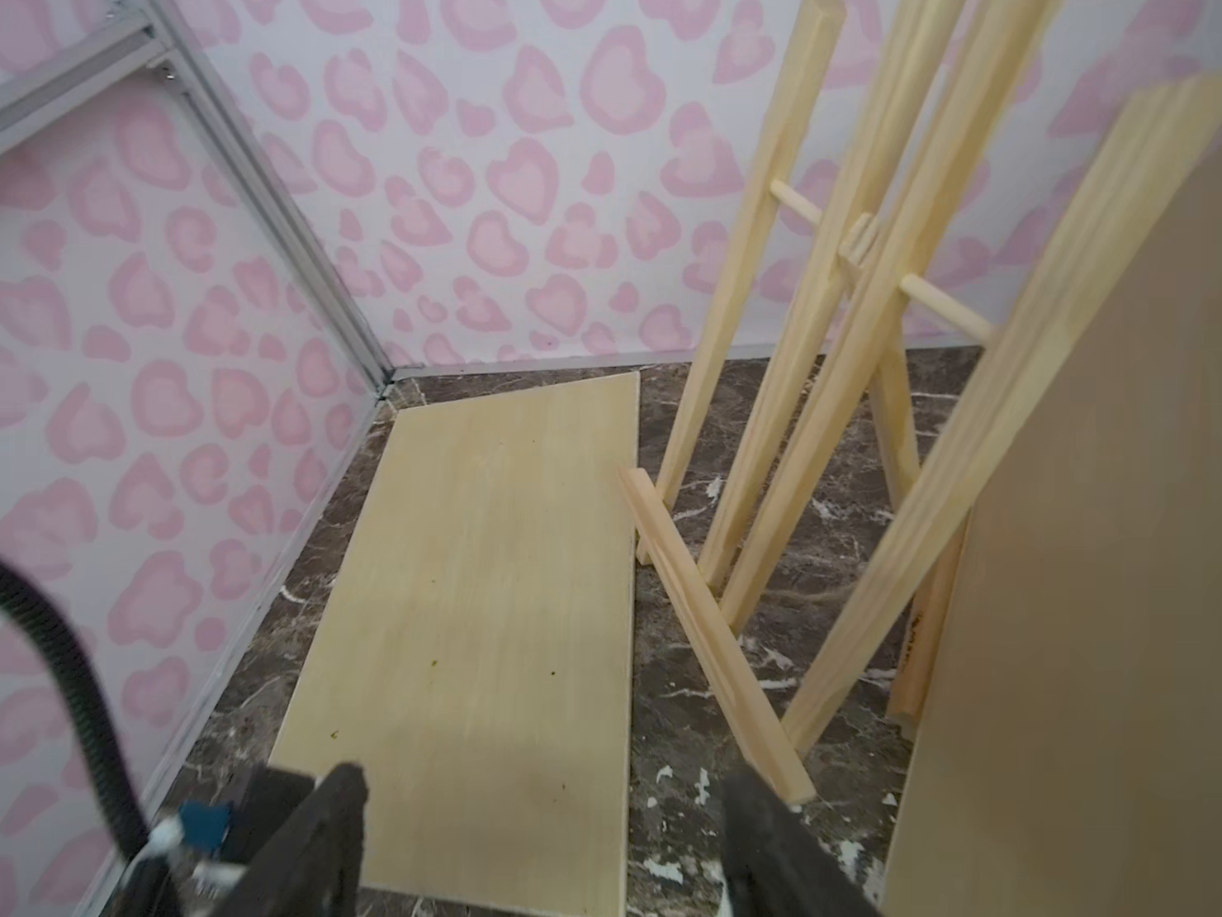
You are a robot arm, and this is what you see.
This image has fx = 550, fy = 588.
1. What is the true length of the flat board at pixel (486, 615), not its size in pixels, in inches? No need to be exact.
~18 in
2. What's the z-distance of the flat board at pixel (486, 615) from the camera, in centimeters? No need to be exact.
~48 cm
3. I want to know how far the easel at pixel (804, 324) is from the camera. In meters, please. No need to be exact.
~0.24 m
